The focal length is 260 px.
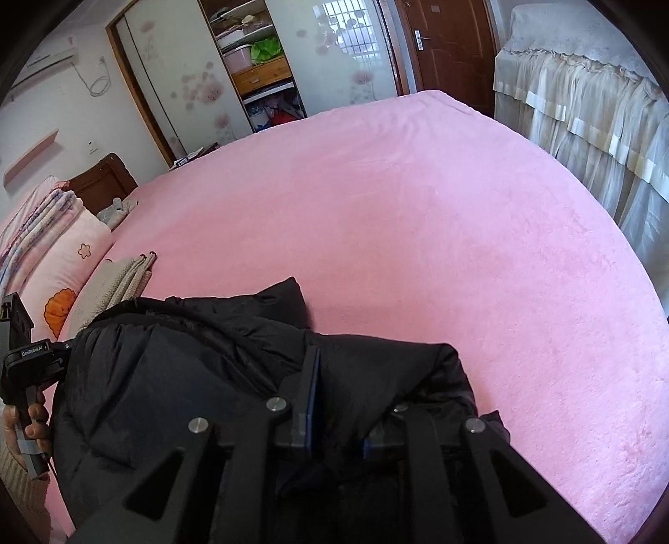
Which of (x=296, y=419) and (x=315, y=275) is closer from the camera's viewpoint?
(x=296, y=419)

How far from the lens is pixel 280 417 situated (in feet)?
0.237

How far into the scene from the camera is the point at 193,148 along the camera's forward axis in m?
1.676

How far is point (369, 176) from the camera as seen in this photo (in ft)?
1.340

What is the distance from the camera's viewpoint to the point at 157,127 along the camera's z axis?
1.470 m

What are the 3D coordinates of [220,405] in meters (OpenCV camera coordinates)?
(-0.074, 0.077, 0.141)

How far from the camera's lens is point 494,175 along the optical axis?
0.318m

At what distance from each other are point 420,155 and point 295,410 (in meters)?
0.479

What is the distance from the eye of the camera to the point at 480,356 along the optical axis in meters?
0.176

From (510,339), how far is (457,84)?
2.507 m

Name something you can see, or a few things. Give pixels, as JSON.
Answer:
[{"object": "jacket", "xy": [188, 377]}]

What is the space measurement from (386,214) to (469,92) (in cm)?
240.3

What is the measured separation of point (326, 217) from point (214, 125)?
74.34 inches

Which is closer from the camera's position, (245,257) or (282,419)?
(282,419)

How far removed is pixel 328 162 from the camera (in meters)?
0.508

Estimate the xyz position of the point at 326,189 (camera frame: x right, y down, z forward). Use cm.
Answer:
(-1.7, -16.8, 42.4)

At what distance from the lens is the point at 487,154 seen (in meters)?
0.365

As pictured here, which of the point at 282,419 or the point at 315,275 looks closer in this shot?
the point at 282,419
